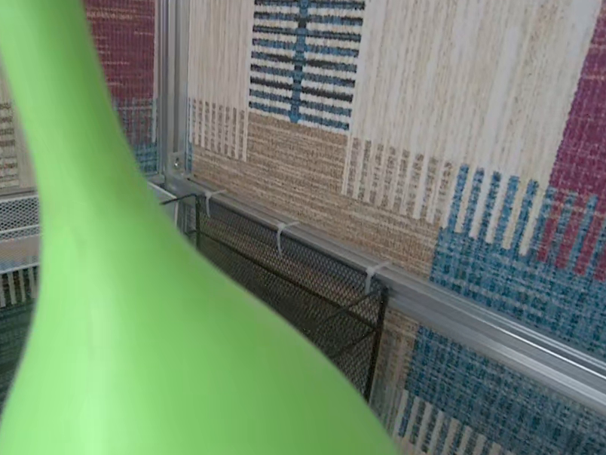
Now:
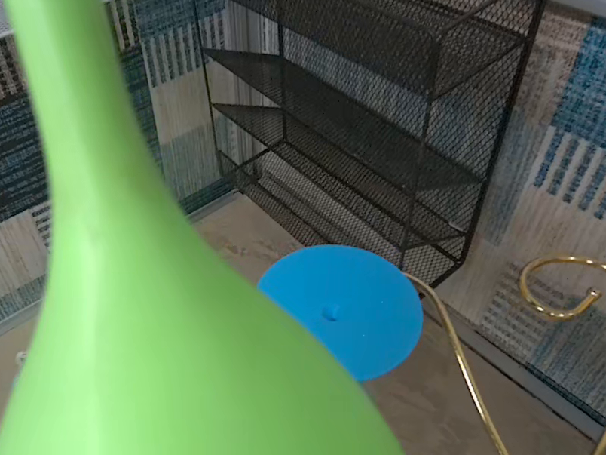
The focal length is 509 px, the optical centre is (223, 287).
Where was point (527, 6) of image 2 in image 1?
[374, 307]
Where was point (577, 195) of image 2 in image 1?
[431, 447]
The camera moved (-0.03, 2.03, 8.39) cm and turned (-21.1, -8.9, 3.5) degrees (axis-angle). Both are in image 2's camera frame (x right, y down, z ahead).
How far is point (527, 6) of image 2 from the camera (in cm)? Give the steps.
Match in image 1: (374, 307)
Lens distortion: small, but non-square pixels can throw off triangulation
Depth by eye ≈ 38.9 cm
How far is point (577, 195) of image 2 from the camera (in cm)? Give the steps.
Match in image 1: (431, 447)
Lens distortion: small, but non-square pixels can throw off triangulation
Depth by eye ≈ 48.0 cm
